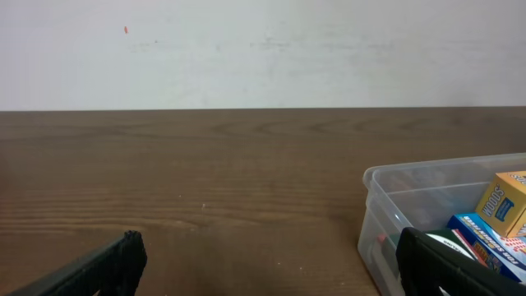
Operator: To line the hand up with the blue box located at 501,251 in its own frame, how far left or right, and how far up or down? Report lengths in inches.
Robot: 9.2 inches right / 5.3 inches down
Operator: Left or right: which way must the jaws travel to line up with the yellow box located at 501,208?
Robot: right
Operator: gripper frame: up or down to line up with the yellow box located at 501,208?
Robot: down
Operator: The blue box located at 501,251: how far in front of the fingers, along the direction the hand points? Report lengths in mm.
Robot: approximately 120 millimetres
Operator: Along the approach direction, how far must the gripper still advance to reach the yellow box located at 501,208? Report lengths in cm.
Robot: approximately 15.1 centimetres
